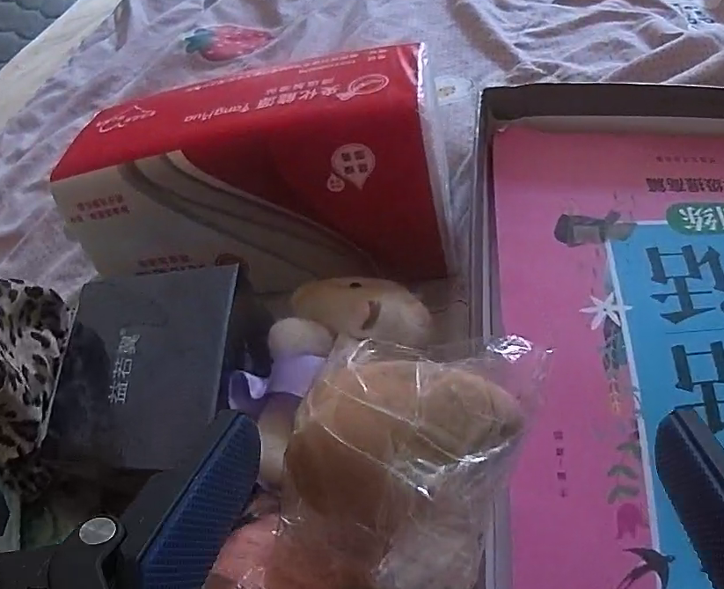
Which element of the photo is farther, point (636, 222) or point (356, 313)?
point (636, 222)

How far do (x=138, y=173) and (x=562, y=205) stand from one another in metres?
0.187

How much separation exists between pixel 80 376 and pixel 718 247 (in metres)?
0.264

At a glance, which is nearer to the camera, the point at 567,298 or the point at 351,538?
the point at 351,538

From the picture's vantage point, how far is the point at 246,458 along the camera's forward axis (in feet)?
0.372

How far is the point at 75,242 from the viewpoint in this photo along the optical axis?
315 millimetres

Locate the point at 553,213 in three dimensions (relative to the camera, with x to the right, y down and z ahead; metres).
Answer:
(0.085, -0.036, 0.230)

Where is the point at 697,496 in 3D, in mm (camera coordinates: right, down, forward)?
(60, 39, 82)

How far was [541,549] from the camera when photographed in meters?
0.155

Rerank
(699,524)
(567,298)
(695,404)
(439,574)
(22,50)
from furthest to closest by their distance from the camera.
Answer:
(22,50) → (567,298) → (695,404) → (439,574) → (699,524)

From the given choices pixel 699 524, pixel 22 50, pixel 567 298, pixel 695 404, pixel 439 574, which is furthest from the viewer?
pixel 22 50

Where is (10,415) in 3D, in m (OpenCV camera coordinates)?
(-0.116, 0.039, 0.146)

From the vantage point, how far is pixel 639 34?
1.018ft

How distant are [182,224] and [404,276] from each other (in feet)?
0.329

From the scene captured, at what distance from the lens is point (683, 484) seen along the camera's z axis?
89 mm

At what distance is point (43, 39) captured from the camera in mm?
604

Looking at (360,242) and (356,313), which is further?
(360,242)

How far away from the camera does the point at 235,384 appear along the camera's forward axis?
169 mm

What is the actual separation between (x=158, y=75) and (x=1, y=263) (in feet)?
0.662

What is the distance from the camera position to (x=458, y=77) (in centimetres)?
32.7

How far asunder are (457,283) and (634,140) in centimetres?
12.1

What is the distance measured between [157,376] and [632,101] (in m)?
0.247

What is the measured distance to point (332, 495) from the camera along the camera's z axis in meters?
0.114
